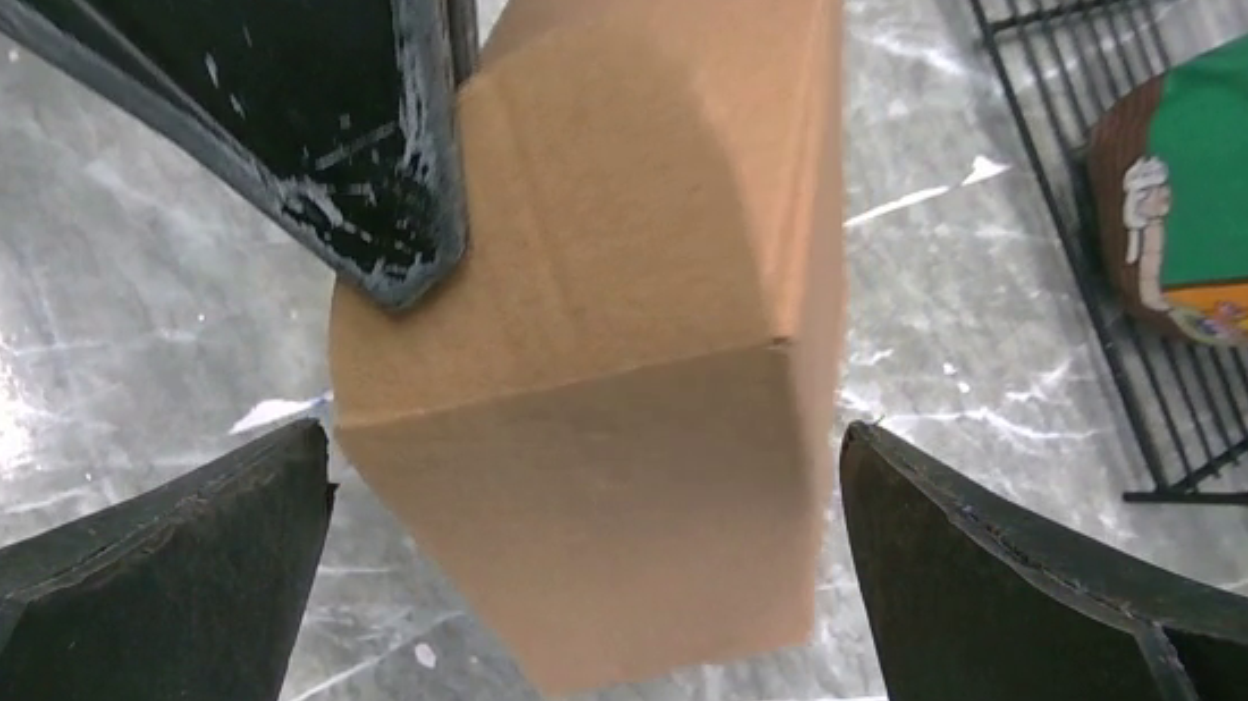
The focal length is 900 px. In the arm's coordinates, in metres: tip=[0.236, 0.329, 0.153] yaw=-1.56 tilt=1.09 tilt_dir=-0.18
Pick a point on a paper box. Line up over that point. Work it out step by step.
Paper box: at (593, 427)
Spot straight below the gripper: (581, 443)
Gap right in the picture: about -0.008 m
Gap up in the picture: about 0.000 m
Picture right, in the arm's axes = (cos(yaw), sin(yaw)) = (cos(-1.56), sin(-1.56)) = (0.011, -1.000)
Picture up, in the arm's axes = (-sin(yaw), cos(yaw)) = (1.000, 0.011)
Move = gap right * picture right + gap up * picture up = -0.008 * (0.011, -1.000) + 0.000 * (1.000, 0.011) = (0.000, 0.008) m
Target = tip + move = (0.236, 0.329) + (0.000, 0.008) = (0.236, 0.337) m
Length of the move = sqrt(0.000^2 + 0.008^2) = 0.008 m
Lined up before moving (within 0.02 m)? 0.008 < 0.02, so yes
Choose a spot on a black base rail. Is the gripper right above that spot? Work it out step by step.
Black base rail: at (1083, 14)
Spot straight below the gripper: (581, 443)
Gap right in the picture: about 0.286 m
Gap up in the picture: about 0.212 m
Picture right, in the arm's axes = (cos(yaw), sin(yaw)) = (cos(-1.56), sin(-1.56)) = (0.011, -1.000)
Picture up, in the arm's axes = (-sin(yaw), cos(yaw)) = (1.000, 0.011)
Move = gap right * picture right + gap up * picture up = 0.286 * (0.011, -1.000) + 0.212 * (1.000, 0.011) = (0.215, -0.284) m
Target = tip + move = (0.236, 0.329) + (0.215, -0.284) = (0.451, 0.045) m
Length of the move = sqrt(0.215^2 + (-0.284)^2) = 0.356 m
Lined up (within 0.02 m)? 0.356 >= 0.02, so no
